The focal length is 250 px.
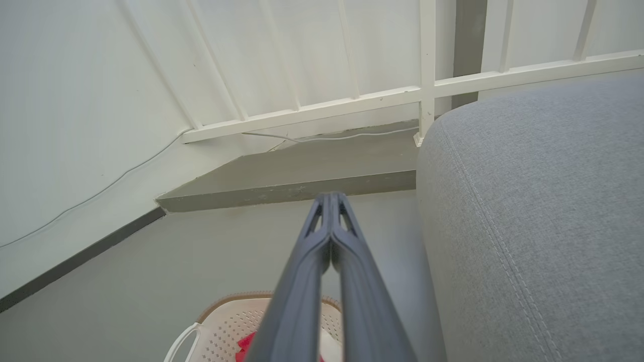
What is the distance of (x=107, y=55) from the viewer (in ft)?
2.33

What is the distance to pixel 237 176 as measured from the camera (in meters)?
0.94

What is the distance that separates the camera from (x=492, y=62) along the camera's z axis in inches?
31.50

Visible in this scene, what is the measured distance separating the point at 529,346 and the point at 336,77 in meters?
0.95

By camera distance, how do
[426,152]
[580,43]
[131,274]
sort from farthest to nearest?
[131,274], [580,43], [426,152]

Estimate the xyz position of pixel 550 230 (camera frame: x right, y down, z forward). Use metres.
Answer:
(0.181, 0.040, 0.186)

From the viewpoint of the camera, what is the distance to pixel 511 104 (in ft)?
1.13

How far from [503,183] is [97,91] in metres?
1.04

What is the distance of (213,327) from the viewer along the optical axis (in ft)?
1.42

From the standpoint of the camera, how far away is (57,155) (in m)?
0.72

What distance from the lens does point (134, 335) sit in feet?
1.90

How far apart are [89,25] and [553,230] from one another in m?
1.09

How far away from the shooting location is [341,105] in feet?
2.48

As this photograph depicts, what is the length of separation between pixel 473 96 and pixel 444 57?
179mm

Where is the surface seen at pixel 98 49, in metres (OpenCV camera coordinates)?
(-0.661, -0.389, 0.693)

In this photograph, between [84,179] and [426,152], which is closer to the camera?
[426,152]

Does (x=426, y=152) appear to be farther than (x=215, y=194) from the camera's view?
No

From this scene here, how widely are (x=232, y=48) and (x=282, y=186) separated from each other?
56.8 centimetres

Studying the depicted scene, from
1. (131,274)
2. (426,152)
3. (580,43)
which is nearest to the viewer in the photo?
(426,152)

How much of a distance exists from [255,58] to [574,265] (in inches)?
40.90

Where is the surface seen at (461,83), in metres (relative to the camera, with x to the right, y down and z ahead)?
(0.394, -0.272, 0.677)

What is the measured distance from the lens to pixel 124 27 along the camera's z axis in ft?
2.33

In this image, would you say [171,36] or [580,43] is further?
[171,36]
